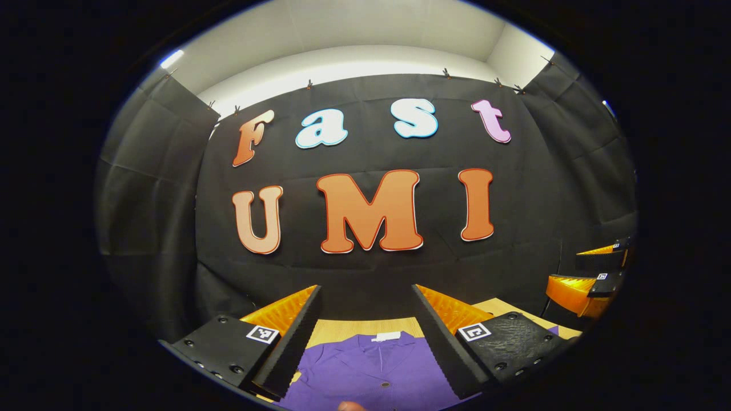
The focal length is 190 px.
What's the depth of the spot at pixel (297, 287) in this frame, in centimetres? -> 72.5
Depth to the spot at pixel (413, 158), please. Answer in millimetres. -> 695
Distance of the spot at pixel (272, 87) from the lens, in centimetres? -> 98.0
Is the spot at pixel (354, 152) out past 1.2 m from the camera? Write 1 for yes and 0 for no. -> 0
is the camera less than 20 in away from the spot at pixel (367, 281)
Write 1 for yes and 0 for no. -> 0
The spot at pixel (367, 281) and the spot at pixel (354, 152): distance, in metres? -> 0.619
